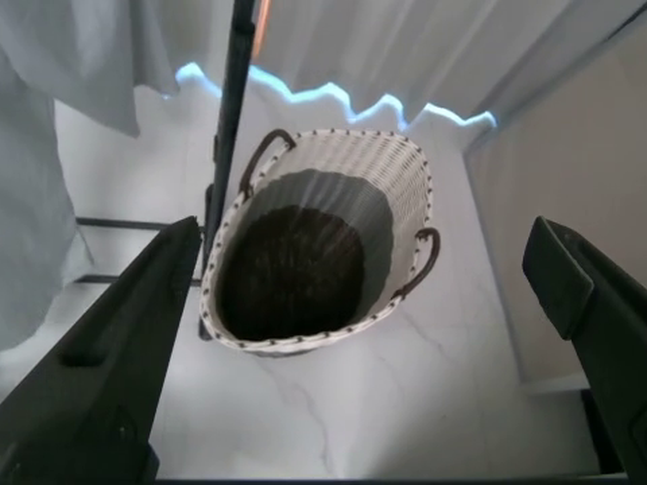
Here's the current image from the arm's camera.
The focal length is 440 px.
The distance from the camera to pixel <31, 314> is 27.9 inches.
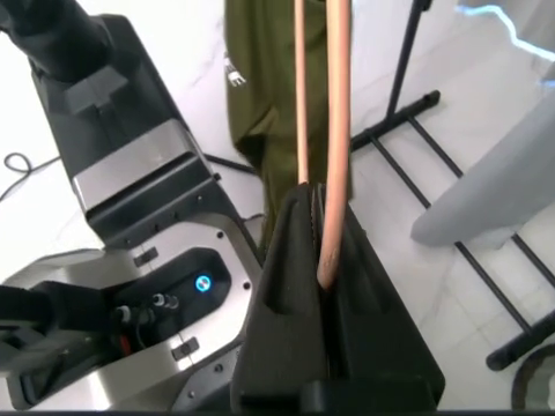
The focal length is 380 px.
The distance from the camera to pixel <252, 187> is 47.1 inches.
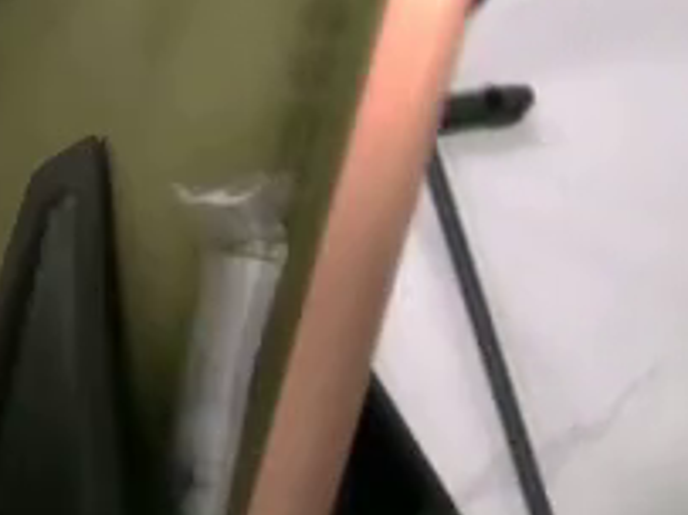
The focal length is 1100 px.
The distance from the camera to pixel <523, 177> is 50.1 inches.
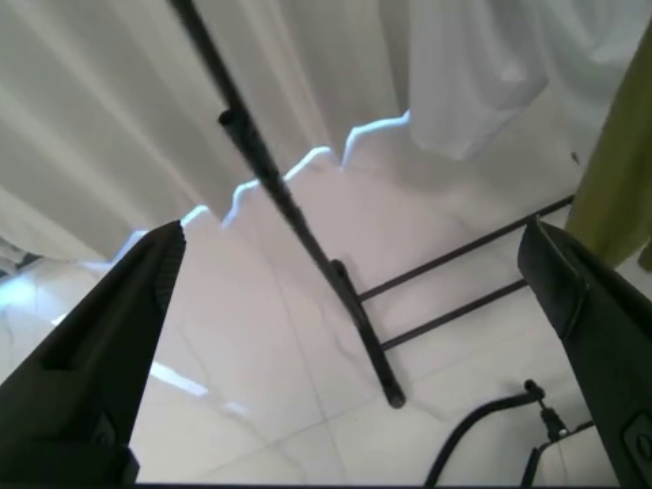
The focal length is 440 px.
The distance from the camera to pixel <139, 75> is 40.9 inches.
